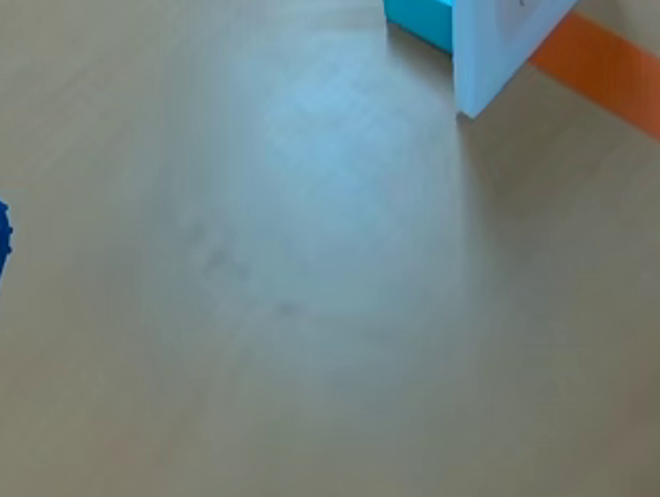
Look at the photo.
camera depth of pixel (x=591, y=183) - 7.9 inches
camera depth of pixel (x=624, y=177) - 7.9 inches
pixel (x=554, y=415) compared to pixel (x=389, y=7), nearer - Pixel (x=554, y=415)
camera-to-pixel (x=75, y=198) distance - 8.4 inches
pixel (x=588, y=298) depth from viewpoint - 7.5 inches
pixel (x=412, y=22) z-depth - 8.5 inches
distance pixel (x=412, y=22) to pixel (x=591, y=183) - 2.4 inches
